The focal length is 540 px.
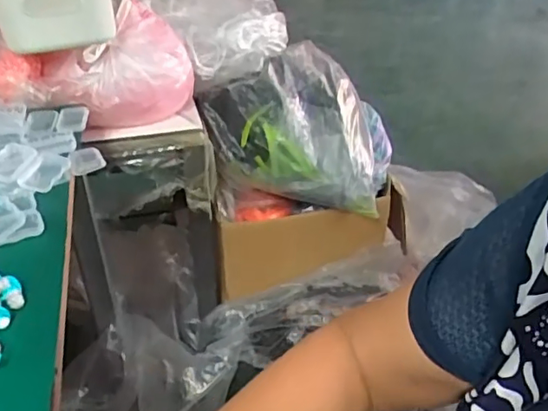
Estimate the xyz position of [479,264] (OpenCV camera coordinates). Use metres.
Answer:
(0.113, 0.032, 0.298)

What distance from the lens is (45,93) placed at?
804mm

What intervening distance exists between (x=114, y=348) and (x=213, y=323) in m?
0.211

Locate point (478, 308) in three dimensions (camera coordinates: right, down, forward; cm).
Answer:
(11.3, 5.7, 29.9)

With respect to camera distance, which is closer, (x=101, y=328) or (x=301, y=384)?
(x=301, y=384)

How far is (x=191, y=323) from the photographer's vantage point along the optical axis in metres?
1.159

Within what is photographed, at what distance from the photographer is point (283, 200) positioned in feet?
3.535

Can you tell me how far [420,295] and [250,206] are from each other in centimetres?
77.8

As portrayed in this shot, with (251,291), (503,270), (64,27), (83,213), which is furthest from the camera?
(251,291)

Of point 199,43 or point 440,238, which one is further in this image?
point 440,238

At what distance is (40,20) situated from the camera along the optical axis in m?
0.780

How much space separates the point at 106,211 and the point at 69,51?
284 mm

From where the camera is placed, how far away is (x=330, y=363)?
370 millimetres

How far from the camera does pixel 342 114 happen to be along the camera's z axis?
1029 millimetres

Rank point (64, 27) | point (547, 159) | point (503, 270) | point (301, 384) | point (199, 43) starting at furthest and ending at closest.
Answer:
point (547, 159) > point (199, 43) > point (64, 27) > point (301, 384) > point (503, 270)

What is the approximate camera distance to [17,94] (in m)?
0.769

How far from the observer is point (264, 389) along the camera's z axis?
0.356m

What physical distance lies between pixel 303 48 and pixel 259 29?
100 mm

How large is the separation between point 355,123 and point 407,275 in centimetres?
54.7

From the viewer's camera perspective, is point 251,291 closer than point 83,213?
No

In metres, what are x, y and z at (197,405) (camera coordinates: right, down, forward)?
(-0.133, 0.348, 0.947)

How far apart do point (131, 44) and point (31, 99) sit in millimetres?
181

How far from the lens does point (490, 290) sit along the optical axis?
0.288 metres
